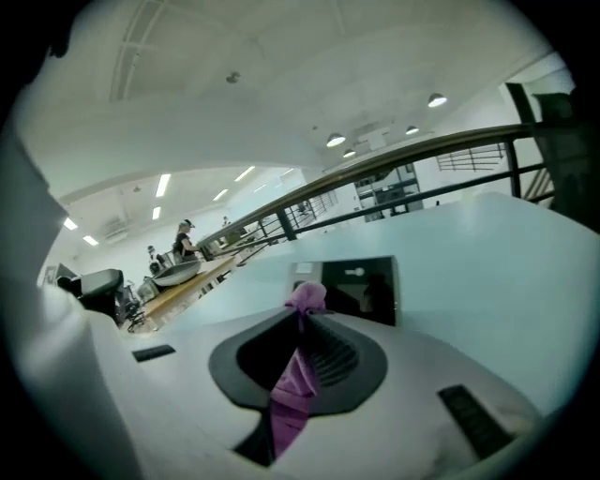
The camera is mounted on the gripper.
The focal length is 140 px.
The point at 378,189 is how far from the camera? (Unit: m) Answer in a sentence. From the viewpoint of this photo, the point at 378,189 is 6.82 metres away.
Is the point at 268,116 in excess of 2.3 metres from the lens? yes
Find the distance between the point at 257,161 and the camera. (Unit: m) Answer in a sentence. From the viewpoint of this photo, the point at 257,161 is 2.92 metres away.
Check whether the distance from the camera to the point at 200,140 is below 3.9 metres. yes
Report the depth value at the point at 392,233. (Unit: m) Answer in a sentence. The point at 392,233 has a depth from the camera of 0.43 metres.
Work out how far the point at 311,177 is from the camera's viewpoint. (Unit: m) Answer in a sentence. In this image, the depth of the point at 311,177 is roughly 5.78 metres.
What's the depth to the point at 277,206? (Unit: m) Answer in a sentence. The distance from the camera to the point at 277,206 is 0.89 metres.
